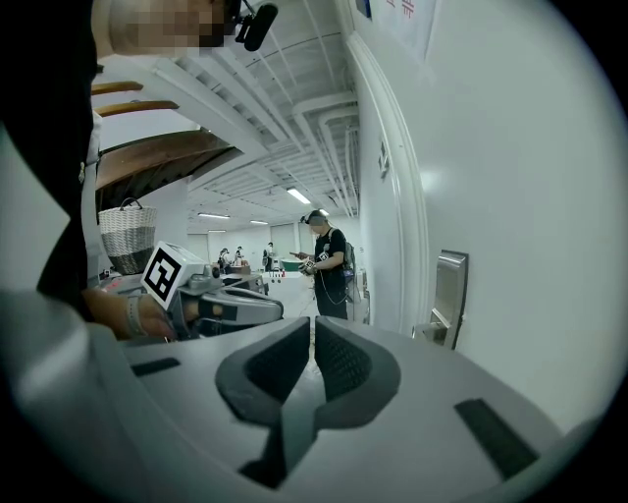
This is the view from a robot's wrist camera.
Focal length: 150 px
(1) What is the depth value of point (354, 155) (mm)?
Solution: 1834
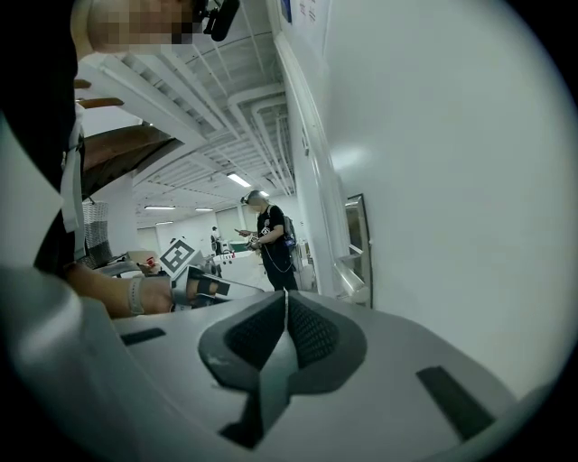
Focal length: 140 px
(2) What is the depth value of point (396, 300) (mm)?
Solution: 156
